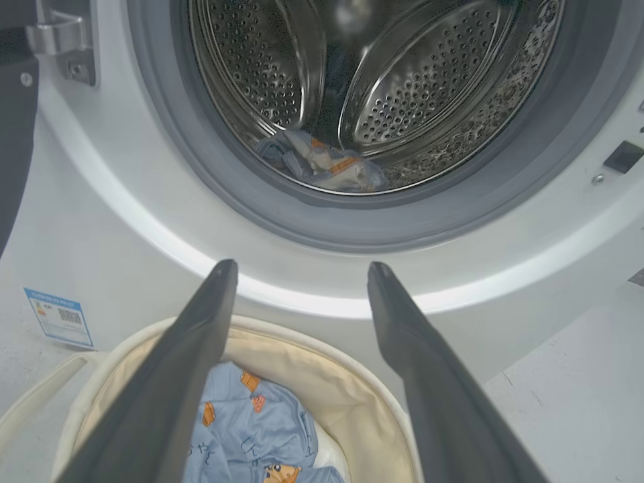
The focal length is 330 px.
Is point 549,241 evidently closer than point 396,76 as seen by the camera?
Yes

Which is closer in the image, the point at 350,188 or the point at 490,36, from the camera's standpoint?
the point at 350,188

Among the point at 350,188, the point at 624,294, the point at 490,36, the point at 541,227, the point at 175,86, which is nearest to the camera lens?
the point at 175,86

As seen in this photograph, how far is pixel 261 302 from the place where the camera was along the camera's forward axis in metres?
0.361

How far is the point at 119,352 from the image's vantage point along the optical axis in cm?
30.2

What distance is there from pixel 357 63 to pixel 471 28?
179 millimetres

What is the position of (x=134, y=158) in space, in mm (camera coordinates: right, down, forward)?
(-158, -69, 270)

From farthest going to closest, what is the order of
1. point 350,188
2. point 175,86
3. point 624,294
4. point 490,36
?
1. point 624,294
2. point 490,36
3. point 350,188
4. point 175,86

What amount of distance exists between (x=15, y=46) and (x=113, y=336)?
1.209ft

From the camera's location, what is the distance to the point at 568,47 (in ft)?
0.755

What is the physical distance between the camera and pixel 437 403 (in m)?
0.066

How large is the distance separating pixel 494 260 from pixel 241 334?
27.8cm

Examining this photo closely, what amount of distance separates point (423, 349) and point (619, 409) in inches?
39.29

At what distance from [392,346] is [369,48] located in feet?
1.819

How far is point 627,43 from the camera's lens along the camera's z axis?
19.9cm

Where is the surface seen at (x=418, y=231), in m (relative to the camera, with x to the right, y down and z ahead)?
(0.090, -0.010, 0.313)

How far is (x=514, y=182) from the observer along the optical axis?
273 mm

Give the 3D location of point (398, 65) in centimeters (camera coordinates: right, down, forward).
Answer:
(12.5, -29.0, 54.0)

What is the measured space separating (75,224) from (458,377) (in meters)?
0.350

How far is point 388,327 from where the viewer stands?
0.283 feet

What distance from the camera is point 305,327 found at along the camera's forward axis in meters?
0.383

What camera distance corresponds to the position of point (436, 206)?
1.058 feet

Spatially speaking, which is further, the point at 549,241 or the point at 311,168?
the point at 311,168
